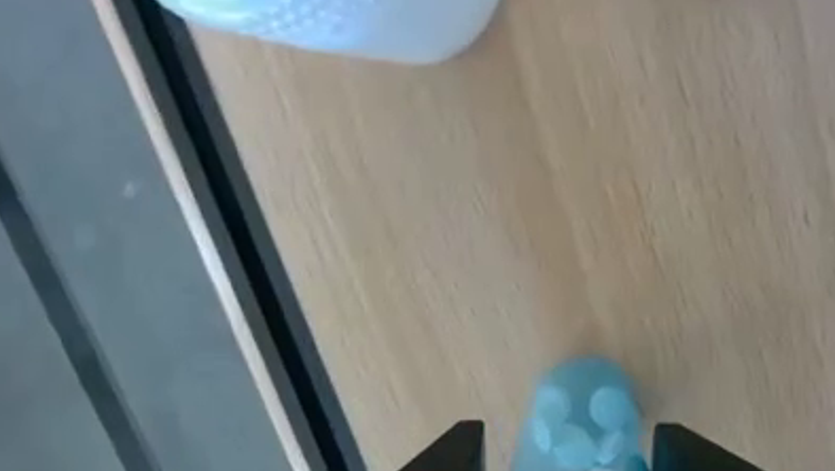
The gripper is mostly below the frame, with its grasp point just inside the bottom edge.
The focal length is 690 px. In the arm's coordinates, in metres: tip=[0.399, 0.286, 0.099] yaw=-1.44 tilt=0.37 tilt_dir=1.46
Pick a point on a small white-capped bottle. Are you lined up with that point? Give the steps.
Small white-capped bottle: pixel (391, 3)
Going straight down, the gripper lands at: (571, 451)
Gap right in the picture ≈ -0.022 m
Gap up in the picture ≈ 0.064 m
Picture right, in the arm's axes = (cos(yaw), sin(yaw)) = (cos(-1.44), sin(-1.44)) = (0.130, -0.991)
Picture up, in the arm's axes = (-sin(yaw), cos(yaw)) = (0.991, 0.130)
Move = gap right · picture right + gap up · picture up = -0.022 · (0.130, -0.991) + 0.064 · (0.991, 0.130) = (0.061, 0.030) m
New position = tip + move = (0.399, 0.286) + (0.061, 0.030) = (0.460, 0.316) m
Distance to move = √(0.061² + 0.030²) = 0.068 m
Lined up (within 0.02 m)? 0.068 ≥ 0.02, so no
